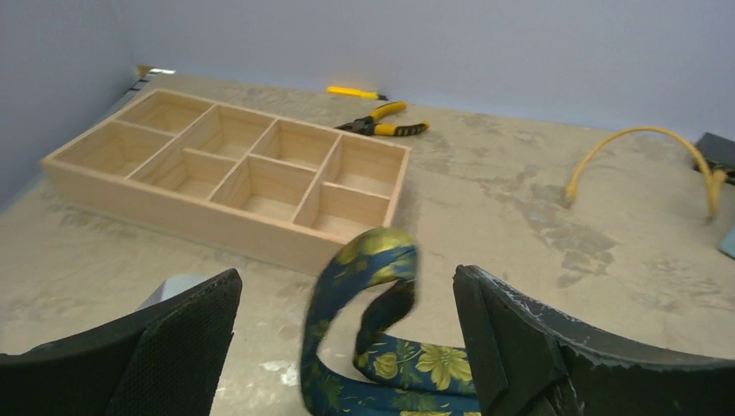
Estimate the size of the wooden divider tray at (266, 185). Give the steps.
Real size ≈ 30.4 cm
Edges: (71, 141), (393, 218)
Size in pixels = sqrt((393 - 71)^2 + (218 - 141)^2) = 331 px
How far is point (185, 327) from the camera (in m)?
0.103
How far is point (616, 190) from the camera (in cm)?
49.5
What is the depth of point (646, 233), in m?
0.436
